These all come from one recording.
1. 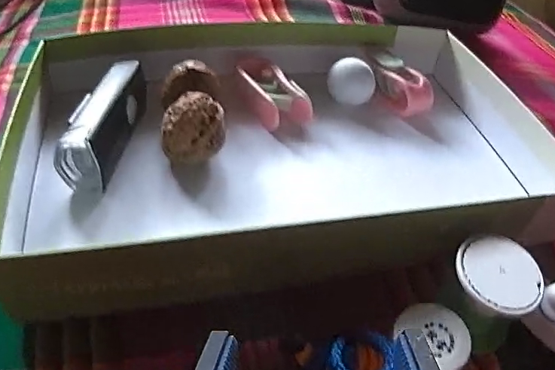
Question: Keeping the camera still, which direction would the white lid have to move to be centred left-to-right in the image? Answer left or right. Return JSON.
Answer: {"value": "left"}

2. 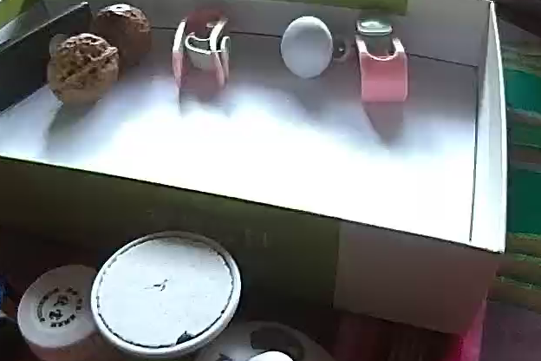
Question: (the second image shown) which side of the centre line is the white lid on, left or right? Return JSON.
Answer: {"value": "left"}

